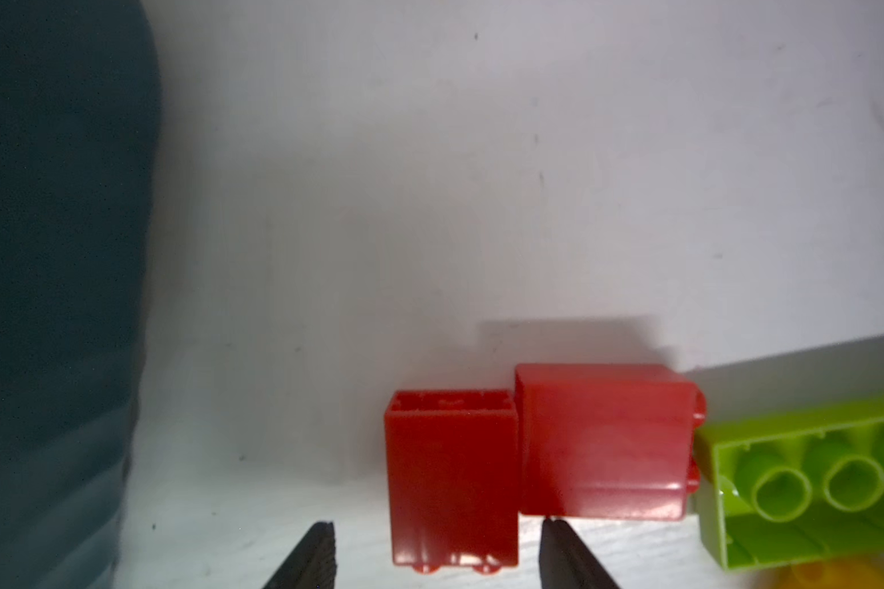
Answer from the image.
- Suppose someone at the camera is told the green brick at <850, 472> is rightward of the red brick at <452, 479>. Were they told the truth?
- yes
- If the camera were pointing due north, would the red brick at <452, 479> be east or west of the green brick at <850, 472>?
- west
